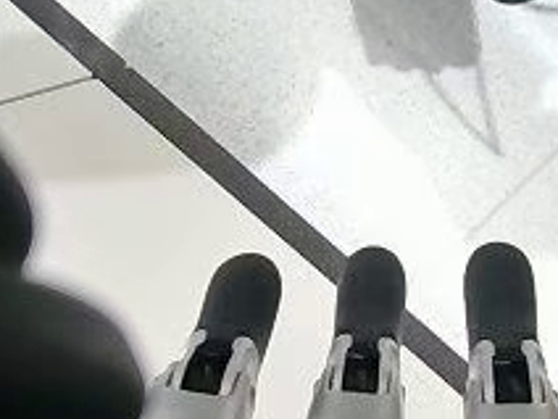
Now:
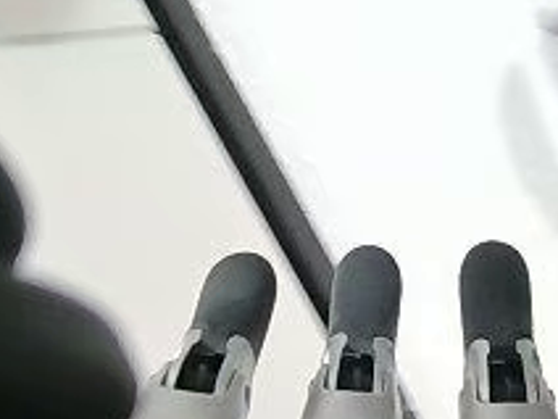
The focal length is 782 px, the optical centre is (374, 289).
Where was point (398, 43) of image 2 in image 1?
[317, 29]
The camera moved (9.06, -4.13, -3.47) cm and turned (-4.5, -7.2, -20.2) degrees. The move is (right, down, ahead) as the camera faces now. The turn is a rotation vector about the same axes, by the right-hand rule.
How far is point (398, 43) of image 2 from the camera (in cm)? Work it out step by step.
In image 1: (317, 29)
Lens distortion: small
With the camera's turn undone = (317, 29) rotated by (4.5, 7.2, 20.2) degrees = (521, -28)
Shift in x = 521 - 398 = 123 px
Pixels from centre = 521 - 374 = 147 px
Depth = (focal length * move right - pixels from centre * move ahead) / shift = (782 * 9.06 - 147 * (-3.47)) / 123 = (7084.92 - (-510.09)) / 123 = 7595.01 / 123 = 61.7 cm
